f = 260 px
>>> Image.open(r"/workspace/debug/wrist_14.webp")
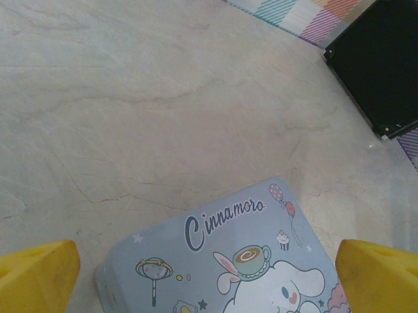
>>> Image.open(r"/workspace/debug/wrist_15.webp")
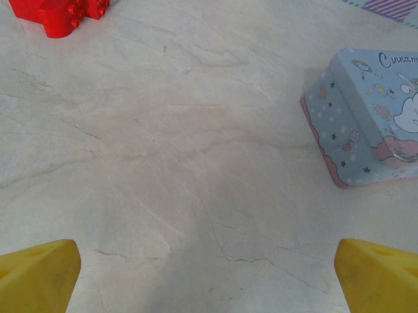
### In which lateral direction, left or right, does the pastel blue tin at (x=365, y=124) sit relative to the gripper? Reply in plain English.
right

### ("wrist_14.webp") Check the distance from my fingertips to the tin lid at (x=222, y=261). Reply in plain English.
Around 3.6 inches to the tin lid at (x=222, y=261).

